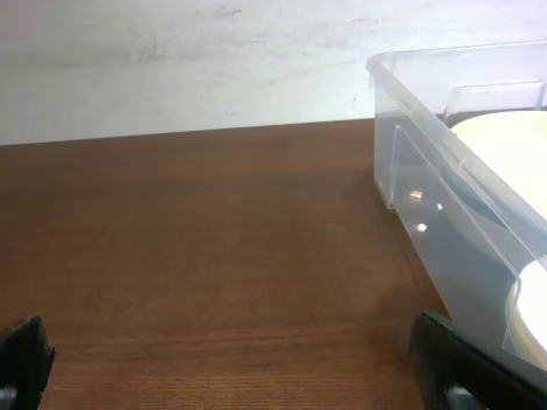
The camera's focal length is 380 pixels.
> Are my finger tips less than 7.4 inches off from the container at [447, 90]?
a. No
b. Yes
a
